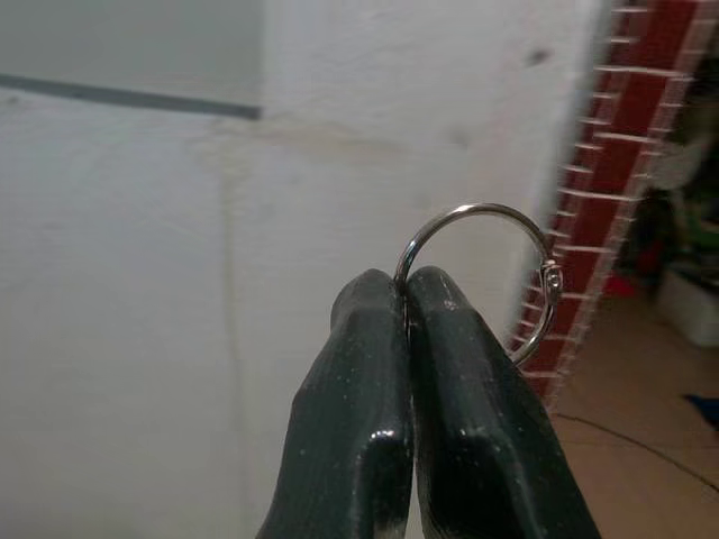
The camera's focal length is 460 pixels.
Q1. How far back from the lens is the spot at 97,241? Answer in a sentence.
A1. Measured from the camera, the spot at 97,241 is 40 centimetres away.

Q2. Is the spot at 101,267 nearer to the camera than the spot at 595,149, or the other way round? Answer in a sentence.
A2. Of the spot at 101,267 and the spot at 595,149, the one nearer the lens is the spot at 595,149.

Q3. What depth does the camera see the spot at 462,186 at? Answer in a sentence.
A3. The spot at 462,186 sits 37 centimetres from the camera.

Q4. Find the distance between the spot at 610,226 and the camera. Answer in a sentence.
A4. From the viewpoint of this photo, the spot at 610,226 is 37 centimetres away.

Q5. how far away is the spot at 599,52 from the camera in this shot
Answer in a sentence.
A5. The spot at 599,52 sits 32 centimetres from the camera.

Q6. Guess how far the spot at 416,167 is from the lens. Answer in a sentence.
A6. Measured from the camera, the spot at 416,167 is 36 centimetres away.

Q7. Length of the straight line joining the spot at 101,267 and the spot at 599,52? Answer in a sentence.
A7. The segment joining the spot at 101,267 and the spot at 599,52 has a length of 44 centimetres.

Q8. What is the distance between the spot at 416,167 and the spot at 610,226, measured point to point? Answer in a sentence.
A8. Taking depth into account, the spot at 416,167 and the spot at 610,226 are 17 centimetres apart.

